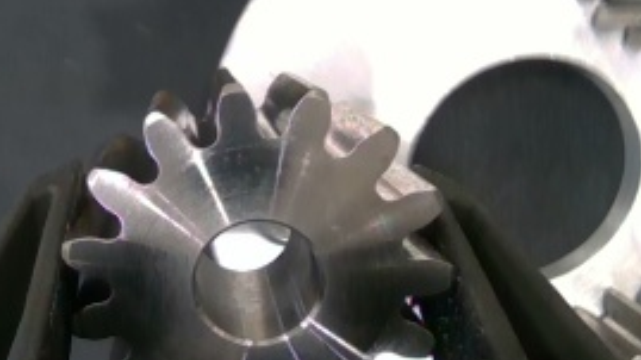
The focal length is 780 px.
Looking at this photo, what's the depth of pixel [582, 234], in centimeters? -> Pixel [582, 234] sits about 18.9 cm away.
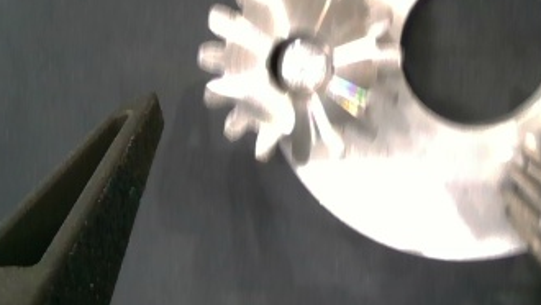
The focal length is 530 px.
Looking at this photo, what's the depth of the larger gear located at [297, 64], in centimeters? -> The larger gear located at [297, 64] sits about 13.4 cm away.
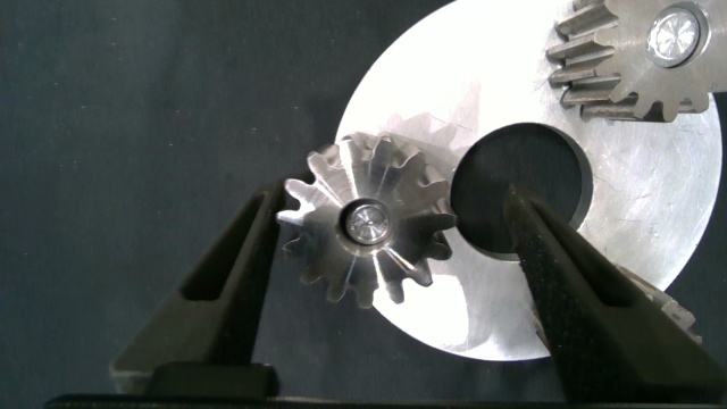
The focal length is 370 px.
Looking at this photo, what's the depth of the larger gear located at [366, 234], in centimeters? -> The larger gear located at [366, 234] sits about 10.1 cm away.
